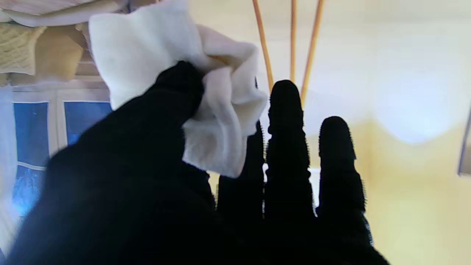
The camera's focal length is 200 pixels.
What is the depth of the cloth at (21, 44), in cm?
67.8
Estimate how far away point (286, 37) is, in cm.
43.0
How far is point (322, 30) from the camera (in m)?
0.396
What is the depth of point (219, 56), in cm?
10.3
